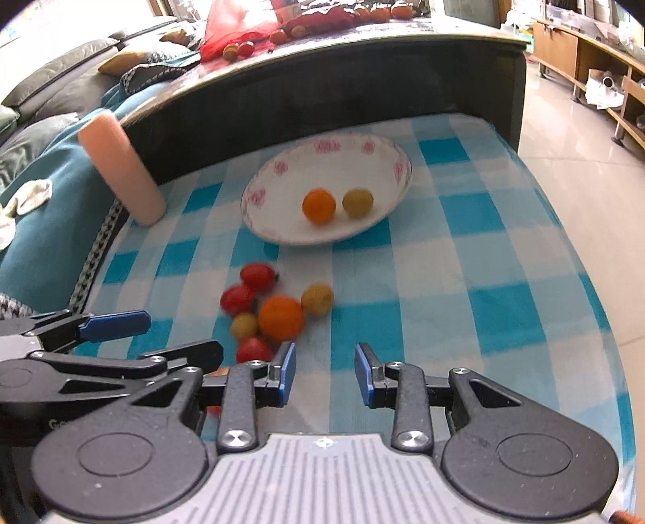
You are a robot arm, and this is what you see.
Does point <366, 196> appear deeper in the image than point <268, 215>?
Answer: No.
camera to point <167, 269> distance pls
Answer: 32.7 cm.
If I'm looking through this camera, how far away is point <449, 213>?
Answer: 26.7 cm.
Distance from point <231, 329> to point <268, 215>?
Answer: 13.3 cm.
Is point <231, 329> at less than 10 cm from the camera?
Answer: No.
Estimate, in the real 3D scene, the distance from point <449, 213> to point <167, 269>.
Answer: 31.9 cm.
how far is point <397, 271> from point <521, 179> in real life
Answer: 18.9 cm.
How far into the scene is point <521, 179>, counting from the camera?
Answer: 26.7 cm.
